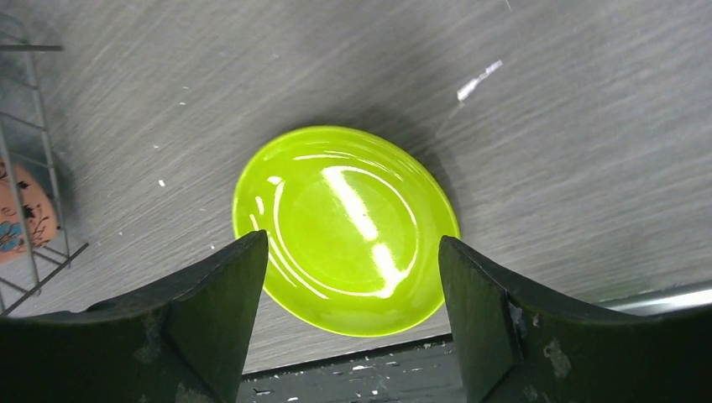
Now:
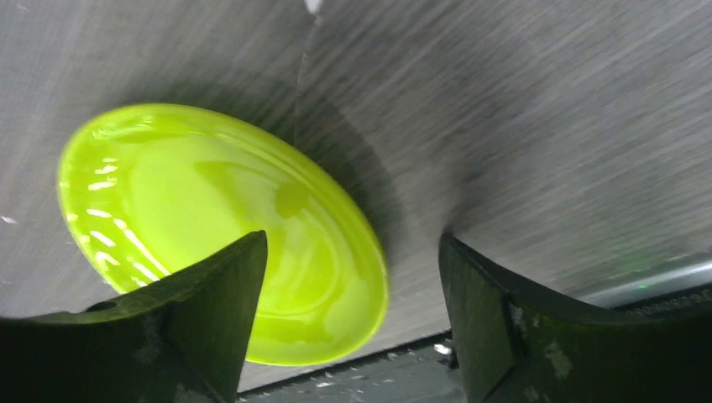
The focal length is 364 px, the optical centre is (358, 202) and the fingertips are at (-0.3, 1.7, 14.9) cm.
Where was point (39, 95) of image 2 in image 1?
[251, 105]
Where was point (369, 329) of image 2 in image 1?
[429, 310]
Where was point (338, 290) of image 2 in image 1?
[412, 278]
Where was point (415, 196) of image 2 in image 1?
[486, 220]
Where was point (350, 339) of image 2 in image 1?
[413, 318]
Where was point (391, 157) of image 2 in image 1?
[479, 191]
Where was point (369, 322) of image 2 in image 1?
[430, 306]
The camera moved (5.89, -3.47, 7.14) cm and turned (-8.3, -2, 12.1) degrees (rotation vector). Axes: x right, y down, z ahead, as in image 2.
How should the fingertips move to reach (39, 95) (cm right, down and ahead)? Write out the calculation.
In image 1: (251, 105)
Lens distortion: small
With the camera's turn undone = (251, 105) rotated by (8.3, 2, -12.1) degrees = (236, 72)
Disparity in x = 236 - 39 = 197 px
Pixels from centre = 236 - 358 = -122 px
Depth = (focal length * move right - pixels from centre * move ahead) / disparity = (364 * 5.89 - (-122) * 7.14) / 197 = (2143.96 - (-871.08)) / 197 = 3015.04 / 197 = 15.3 cm
Right of the camera: about -13.6 cm
Down from the camera: about -4.6 cm
From the fingertips = (right, down, depth) - fingertips = (-13.6, -4.6, 15.3) - (-0.3, 1.7, 14.9) = (-13.3, -6.3, 0.4) cm
If I closed now, would that point be between the fingertips? no
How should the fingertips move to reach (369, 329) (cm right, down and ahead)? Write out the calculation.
In image 1: (429, 310)
Lens distortion: small
With the camera's turn undone = (429, 310) rotated by (8.3, 2, -12.1) degrees = (455, 238)
Disparity in y = 238 - 329 = -91 px
Pixels from centre = 238 - 202 = 36 px
Depth = (focal length * move down - pixels from centre * move ahead) / disparity = (364 * (-3.47) - 36 * 7.14) / (-91) = (-1263.08 - 257.04) / (-91) = -1520.12 / (-91) = 16.7 cm
Right of the camera = (x - centre x) * depth / focal length = (369 - 358) * 16.7 / 364 = 0.5 cm
Down from the camera = (y - centre y) * depth / focal length = (329 - 202) * 16.7 / 364 = 5.8 cm
From the fingertips = (right, down, depth) - fingertips = (0.5, 5.8, 16.7) - (-0.3, 1.7, 14.9) = (0.8, 4.1, 1.8) cm
If I closed now, would that point be between the fingertips? no
